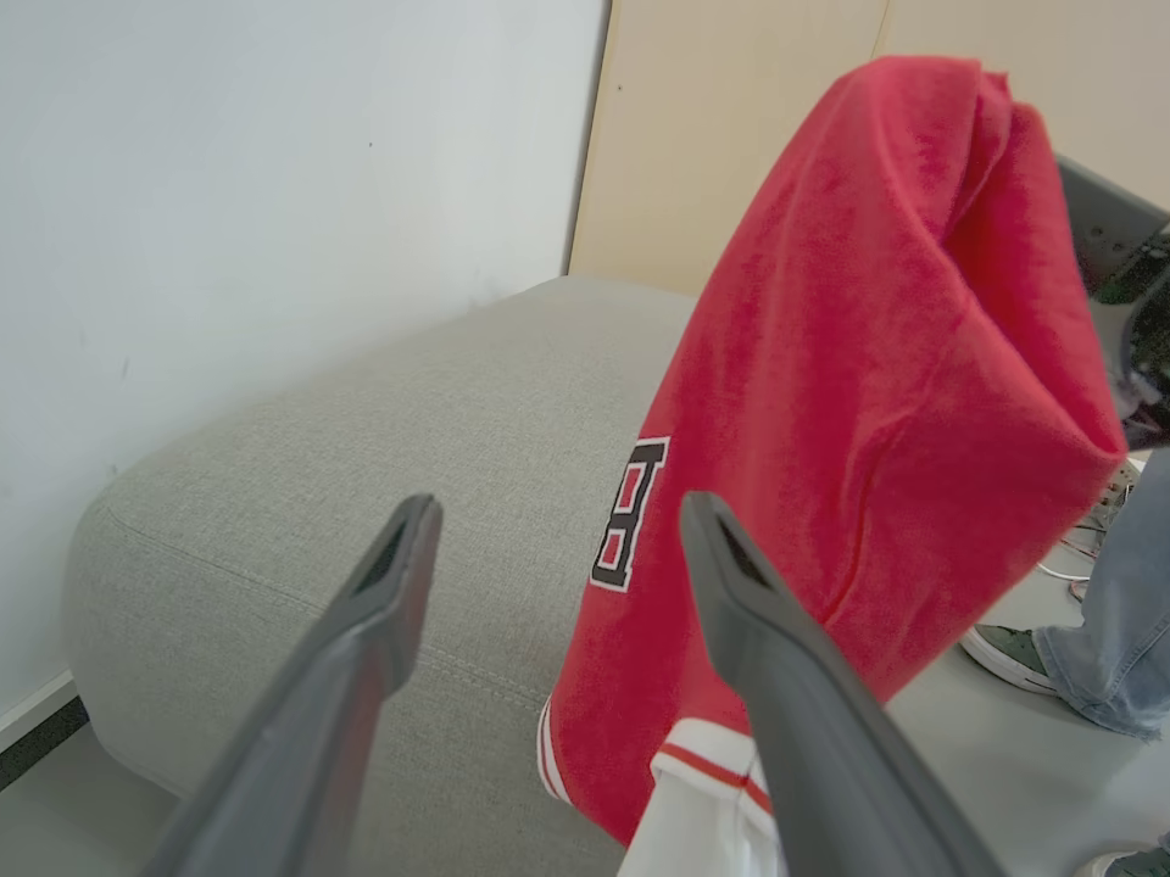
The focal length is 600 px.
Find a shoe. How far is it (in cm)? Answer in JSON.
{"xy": [1002, 647], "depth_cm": 83.2}
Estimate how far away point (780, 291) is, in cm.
15.4
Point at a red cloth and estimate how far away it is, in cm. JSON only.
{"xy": [882, 406], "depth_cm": 12.9}
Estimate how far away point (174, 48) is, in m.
0.486
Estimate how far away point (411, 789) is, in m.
0.341
